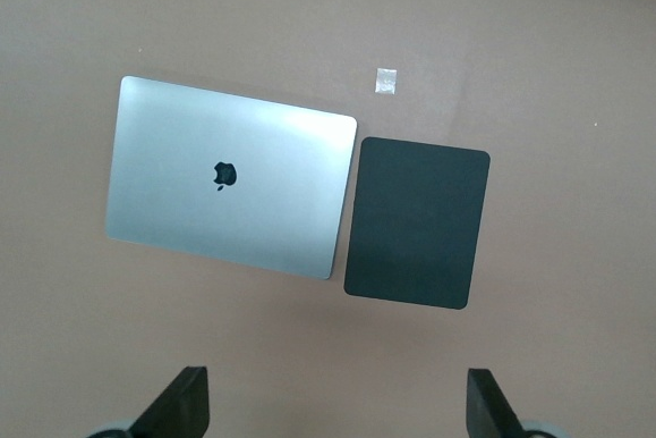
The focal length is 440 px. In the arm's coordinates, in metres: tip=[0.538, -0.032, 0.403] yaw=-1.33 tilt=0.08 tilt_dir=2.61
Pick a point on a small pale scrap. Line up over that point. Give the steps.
Small pale scrap: at (386, 76)
Where the gripper would land: (375, 215)
Gap right in the picture ≈ 0.017 m
Gap up in the picture ≈ 0.172 m
Picture right, in the arm's axes = (cos(yaw), sin(yaw)) = (cos(-1.33), sin(-1.33)) = (0.238, -0.971)
Picture up, in the arm's axes = (-sin(yaw), cos(yaw)) = (0.971, 0.238)
Move = gap right · picture right + gap up · picture up = 0.017 · (0.238, -0.971) + 0.172 · (0.971, 0.238) = (0.171, 0.024) m
Goal = tip + move = (0.538, -0.032) + (0.171, 0.024) = (0.709, -0.008) m
Distance to move = √(0.171² + 0.024²) = 0.173 m
Lined up already (within 0.02 m)? 0.173 ≥ 0.02, so no
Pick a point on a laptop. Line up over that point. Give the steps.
Laptop: at (232, 178)
Where the gripper would land: (375, 215)
Gap right in the picture ≈ -0.181 m
Gap up in the picture ≈ 0.050 m
Picture right, in the arm's axes = (cos(yaw), sin(yaw)) = (cos(-1.33), sin(-1.33)) = (0.238, -0.971)
Picture up, in the arm's axes = (-sin(yaw), cos(yaw)) = (0.971, 0.238)
Move = gap right · picture right + gap up · picture up = -0.181 · (0.238, -0.971) + 0.050 · (0.971, 0.238) = (0.005, 0.188) m
Goal = tip + move = (0.538, -0.032) + (0.005, 0.188) = (0.543, 0.156) m
Distance to move = √(0.005² + 0.188²) = 0.188 m
Lined up already (within 0.02 m)? 0.188 ≥ 0.02, so no
